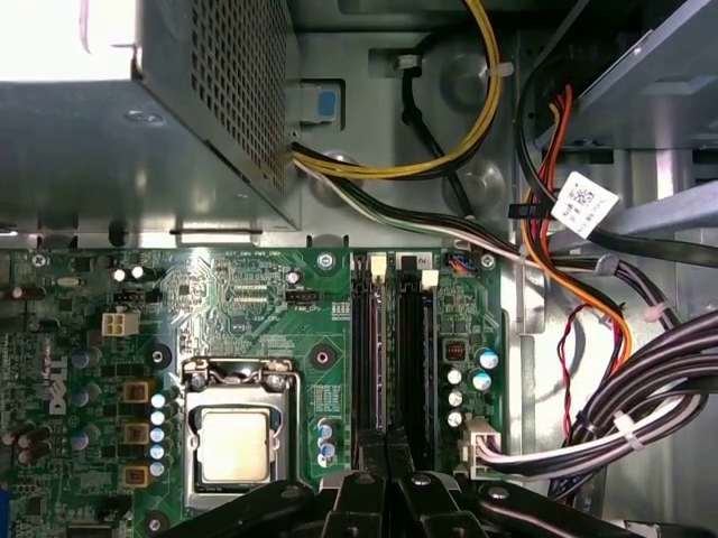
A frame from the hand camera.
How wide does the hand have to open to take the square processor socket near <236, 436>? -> 0.031 meters
